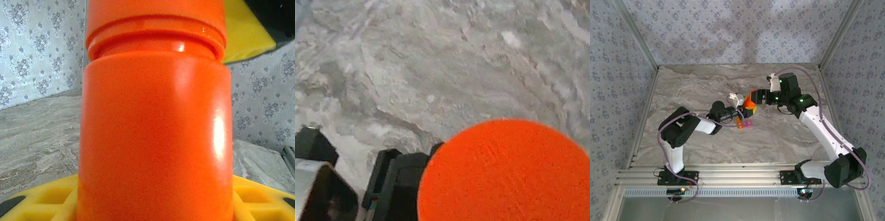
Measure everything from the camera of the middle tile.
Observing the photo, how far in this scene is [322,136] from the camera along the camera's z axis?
0.165 m

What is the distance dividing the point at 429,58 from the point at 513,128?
0.407 metres

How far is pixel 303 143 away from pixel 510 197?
0.093 m

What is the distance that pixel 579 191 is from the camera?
99 mm

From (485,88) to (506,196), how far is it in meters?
0.345

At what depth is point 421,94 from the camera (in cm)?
49.3

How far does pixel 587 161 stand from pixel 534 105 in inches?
11.76

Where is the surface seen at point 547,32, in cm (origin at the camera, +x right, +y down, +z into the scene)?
(10.9, -8.1, 42.4)

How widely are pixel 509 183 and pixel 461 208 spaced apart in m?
0.014

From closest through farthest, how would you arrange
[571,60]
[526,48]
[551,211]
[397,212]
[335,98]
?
[551,211]
[397,212]
[571,60]
[526,48]
[335,98]

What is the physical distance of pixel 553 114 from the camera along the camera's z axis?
0.382m

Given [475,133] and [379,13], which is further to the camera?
[379,13]

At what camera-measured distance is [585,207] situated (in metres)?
0.097

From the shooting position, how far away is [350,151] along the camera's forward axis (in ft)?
1.728

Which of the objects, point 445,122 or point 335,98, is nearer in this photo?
point 445,122

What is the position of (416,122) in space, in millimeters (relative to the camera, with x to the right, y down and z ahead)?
(-30, 15, 479)

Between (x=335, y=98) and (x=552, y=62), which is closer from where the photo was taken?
(x=552, y=62)

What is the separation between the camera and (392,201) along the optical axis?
193 mm

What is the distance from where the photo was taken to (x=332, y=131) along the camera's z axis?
56.3 centimetres

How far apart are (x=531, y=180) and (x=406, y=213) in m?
0.108

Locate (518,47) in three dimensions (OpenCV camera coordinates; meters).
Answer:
(0.081, -0.066, 0.437)

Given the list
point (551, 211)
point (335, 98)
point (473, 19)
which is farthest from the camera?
point (335, 98)

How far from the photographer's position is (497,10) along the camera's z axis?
18.72 inches
